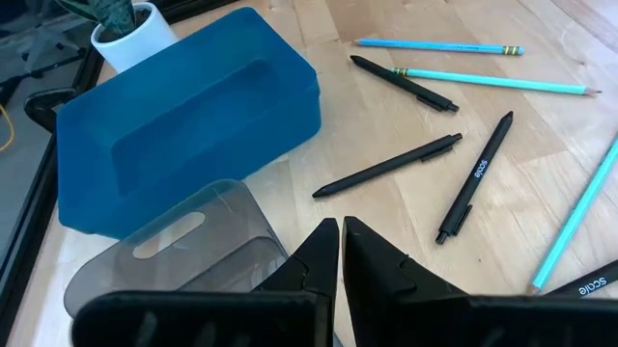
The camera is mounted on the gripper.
Input: Can you tell how far the grey bin at (193, 252) is from the camera? In cm, please. Leave out the unit.
Output: 25.6
Input: how far away is the blue bin at (183, 125) from the camera in this shot
In cm, please. Leave out the unit.
Output: 38.7
Input: What depth would a depth sensor at the camera report for point (184, 201)? In cm, please. Leave out the unit.
Output: 21.9
Input: Tell me the distance from the camera to point (103, 225). In cm, please. Leave out the unit.
Output: 27.0
Input: Is point (109, 54) further back in the scene than point (486, 35)?
Output: yes
